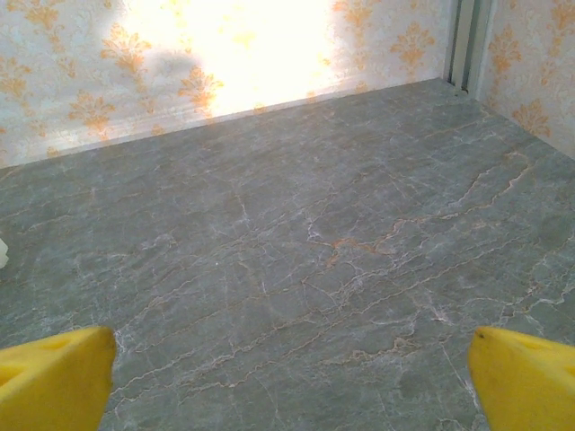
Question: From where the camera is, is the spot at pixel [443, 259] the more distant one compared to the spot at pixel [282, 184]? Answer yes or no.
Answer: no

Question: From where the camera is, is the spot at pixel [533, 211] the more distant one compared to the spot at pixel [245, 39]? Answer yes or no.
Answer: no

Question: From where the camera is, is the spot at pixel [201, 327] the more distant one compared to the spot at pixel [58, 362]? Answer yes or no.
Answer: yes

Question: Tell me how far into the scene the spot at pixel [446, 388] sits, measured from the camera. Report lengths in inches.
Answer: I'd estimate 6.4 in.

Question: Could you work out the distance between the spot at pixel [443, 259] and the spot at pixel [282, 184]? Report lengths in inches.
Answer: I'd say 6.0 in.

